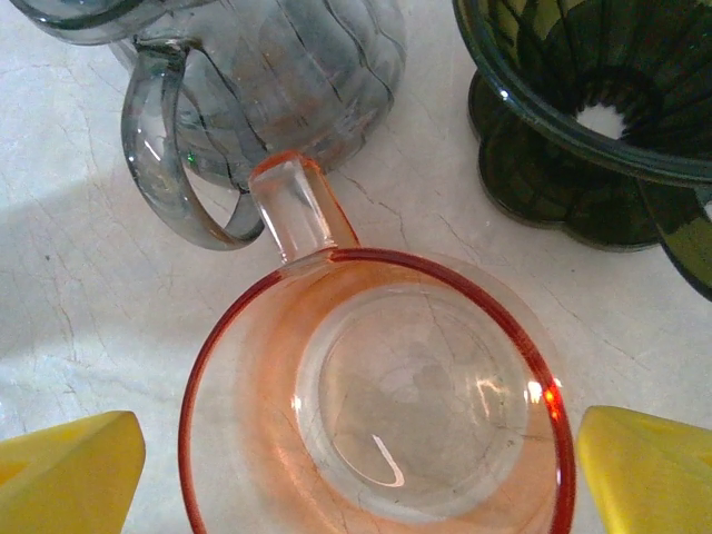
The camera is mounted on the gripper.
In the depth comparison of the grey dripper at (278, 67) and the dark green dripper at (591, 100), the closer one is the grey dripper.
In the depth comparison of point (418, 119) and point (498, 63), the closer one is point (498, 63).
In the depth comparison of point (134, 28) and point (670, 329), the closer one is point (134, 28).
